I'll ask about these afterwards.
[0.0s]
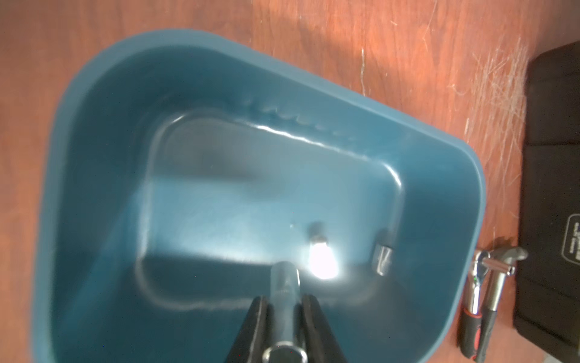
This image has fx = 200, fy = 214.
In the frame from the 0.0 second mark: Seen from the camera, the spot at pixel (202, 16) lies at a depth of 13.3 centimeters.
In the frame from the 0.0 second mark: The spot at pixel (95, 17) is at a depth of 11.7 centimeters.
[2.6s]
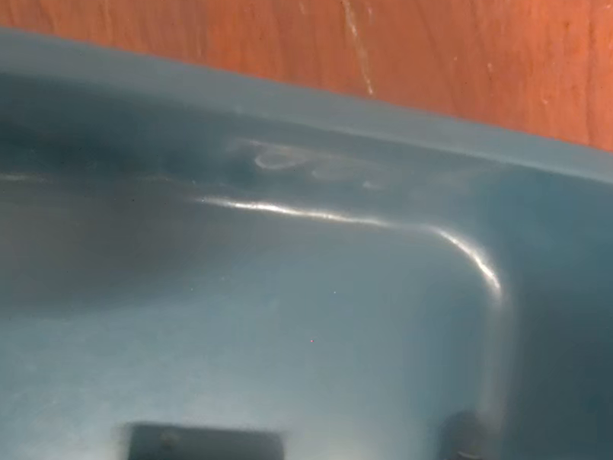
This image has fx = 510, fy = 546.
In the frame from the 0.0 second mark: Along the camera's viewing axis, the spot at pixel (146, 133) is 12.6 centimeters out.
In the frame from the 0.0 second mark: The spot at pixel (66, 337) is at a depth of 8.9 centimeters.
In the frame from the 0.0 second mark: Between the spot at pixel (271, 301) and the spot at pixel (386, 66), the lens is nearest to the spot at pixel (271, 301).
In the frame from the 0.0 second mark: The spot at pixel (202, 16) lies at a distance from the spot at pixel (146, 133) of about 8.1 centimeters.
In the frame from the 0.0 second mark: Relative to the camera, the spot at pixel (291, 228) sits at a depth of 17.4 centimeters.
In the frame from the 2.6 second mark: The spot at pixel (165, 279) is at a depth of 14.2 centimeters.
